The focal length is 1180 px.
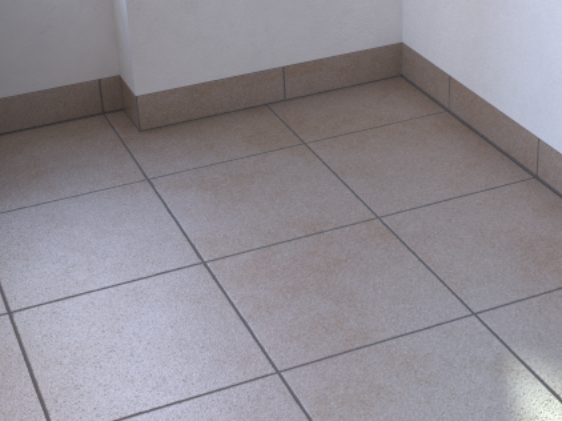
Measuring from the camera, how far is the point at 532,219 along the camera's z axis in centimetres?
254

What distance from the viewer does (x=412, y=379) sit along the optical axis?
2088mm

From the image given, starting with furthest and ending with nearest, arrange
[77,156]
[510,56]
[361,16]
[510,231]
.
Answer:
[361,16] > [77,156] > [510,56] > [510,231]

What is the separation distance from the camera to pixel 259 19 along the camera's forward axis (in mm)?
2972

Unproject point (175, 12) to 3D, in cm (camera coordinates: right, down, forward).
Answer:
(-26, -49, 288)

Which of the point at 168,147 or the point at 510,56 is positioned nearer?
the point at 510,56

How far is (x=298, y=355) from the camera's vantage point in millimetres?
2162

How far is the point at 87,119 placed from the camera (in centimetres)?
307

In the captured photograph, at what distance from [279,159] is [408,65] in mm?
561

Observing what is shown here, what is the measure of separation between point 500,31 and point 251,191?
68cm

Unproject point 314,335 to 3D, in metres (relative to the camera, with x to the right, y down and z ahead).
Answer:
(0.06, 0.23, 2.21)

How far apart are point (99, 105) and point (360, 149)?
715mm

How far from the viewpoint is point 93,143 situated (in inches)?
116

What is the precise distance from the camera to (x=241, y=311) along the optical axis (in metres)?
2.29

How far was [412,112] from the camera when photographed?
3018 millimetres

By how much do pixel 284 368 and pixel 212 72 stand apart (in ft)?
3.55

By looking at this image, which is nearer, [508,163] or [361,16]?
[508,163]

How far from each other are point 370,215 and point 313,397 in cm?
62

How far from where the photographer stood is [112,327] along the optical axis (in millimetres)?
2264

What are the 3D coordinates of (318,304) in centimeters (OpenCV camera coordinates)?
(7, 18, 230)

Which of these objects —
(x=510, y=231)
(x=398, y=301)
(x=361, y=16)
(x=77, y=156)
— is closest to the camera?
(x=398, y=301)

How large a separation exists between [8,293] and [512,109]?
120 cm

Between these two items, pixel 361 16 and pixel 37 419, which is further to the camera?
pixel 361 16
